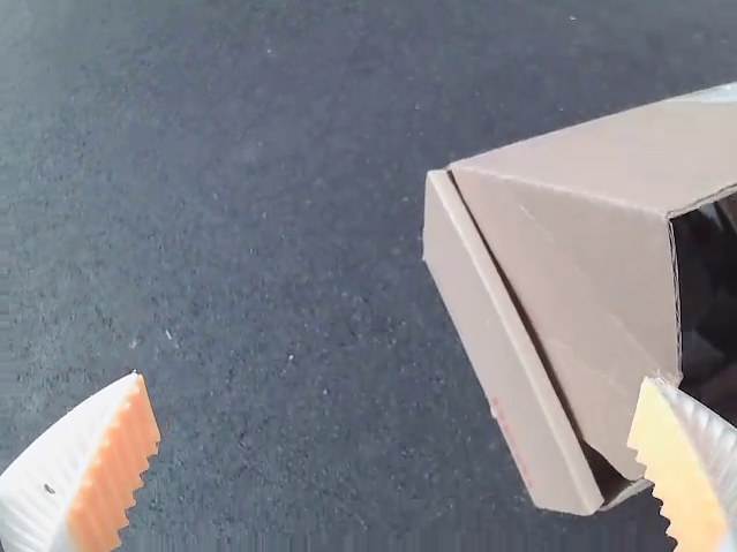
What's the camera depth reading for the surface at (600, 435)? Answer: 17.0 centimetres.
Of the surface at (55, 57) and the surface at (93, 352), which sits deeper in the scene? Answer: The surface at (55, 57).
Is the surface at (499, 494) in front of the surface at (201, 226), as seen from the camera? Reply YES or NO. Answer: YES.
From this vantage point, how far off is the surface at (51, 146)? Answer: 33.4 centimetres.
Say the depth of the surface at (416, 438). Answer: 26.8 centimetres.
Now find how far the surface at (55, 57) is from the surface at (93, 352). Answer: 22.0 centimetres.
